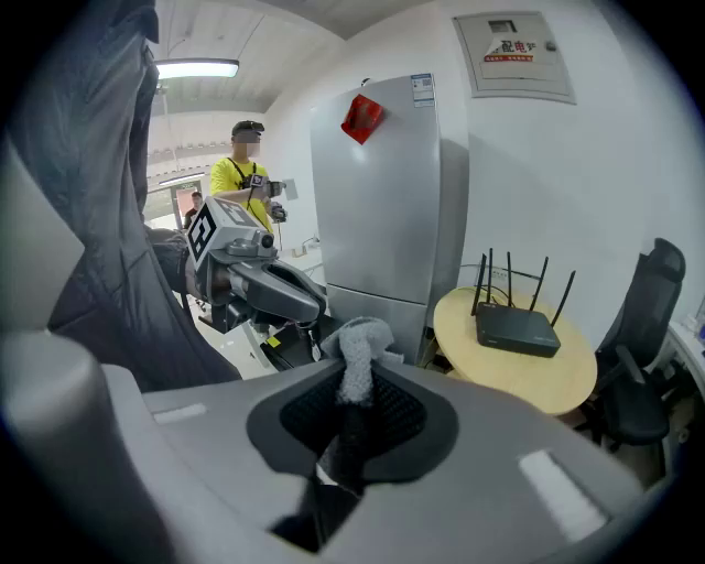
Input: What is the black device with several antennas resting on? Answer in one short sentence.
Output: It is resting on a round, light wood-coloured table.
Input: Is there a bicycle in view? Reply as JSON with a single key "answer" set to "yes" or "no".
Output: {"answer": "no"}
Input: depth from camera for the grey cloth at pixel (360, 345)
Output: 10.3 centimeters.
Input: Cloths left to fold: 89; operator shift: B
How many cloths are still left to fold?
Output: 89 cloths
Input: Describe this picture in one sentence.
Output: A gripper holds a fuzzy grey cloth in a white-walled room with a refrigerator, a round table, an office chair and a person in the background using some equipment.
